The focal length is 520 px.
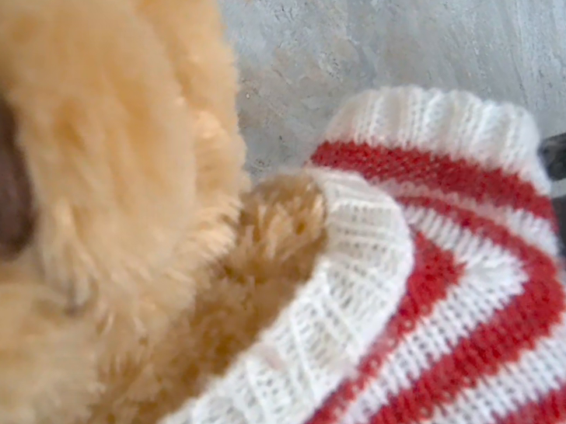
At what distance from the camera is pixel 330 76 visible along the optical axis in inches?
10.67

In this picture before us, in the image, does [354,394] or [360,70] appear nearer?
[354,394]

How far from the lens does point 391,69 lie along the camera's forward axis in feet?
1.024

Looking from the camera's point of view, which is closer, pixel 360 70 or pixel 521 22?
pixel 360 70

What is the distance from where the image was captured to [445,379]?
0.093 m

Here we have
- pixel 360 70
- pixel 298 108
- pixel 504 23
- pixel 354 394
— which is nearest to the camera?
pixel 354 394

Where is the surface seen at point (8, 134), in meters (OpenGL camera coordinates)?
(-0.035, 0.009, -0.061)

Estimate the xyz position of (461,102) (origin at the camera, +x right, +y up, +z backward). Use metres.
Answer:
(0.037, 0.022, -0.130)

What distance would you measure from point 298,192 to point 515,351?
44 millimetres

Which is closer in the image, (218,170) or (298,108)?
(218,170)

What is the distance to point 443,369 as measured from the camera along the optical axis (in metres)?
0.093

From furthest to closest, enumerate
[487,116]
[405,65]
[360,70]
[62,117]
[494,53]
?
[494,53] → [405,65] → [360,70] → [487,116] → [62,117]

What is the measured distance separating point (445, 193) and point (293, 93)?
0.457 ft

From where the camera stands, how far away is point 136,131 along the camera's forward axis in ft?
0.231

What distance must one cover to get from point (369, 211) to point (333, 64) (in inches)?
7.46

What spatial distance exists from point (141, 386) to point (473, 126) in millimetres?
90

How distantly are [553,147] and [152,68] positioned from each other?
11.5cm

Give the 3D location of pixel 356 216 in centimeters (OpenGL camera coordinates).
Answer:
(1.2, -0.1, -9.8)

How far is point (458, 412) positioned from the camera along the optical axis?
0.299 ft

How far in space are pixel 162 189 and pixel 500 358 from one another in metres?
0.063

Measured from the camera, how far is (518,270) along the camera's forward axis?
10.6cm

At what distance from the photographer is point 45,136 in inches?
2.46

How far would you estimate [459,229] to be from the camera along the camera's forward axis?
110 mm
